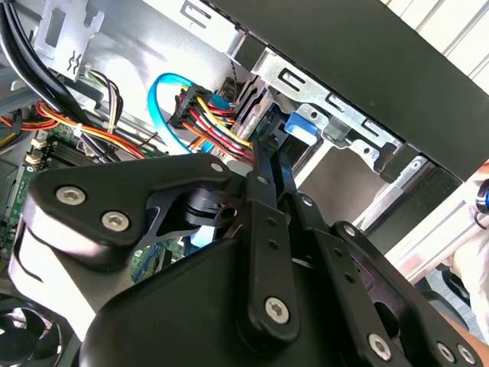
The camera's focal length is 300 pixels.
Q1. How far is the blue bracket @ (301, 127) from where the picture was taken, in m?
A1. Depth: 0.150 m.

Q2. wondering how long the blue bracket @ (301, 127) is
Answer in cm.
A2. Maybe 1.7 cm.

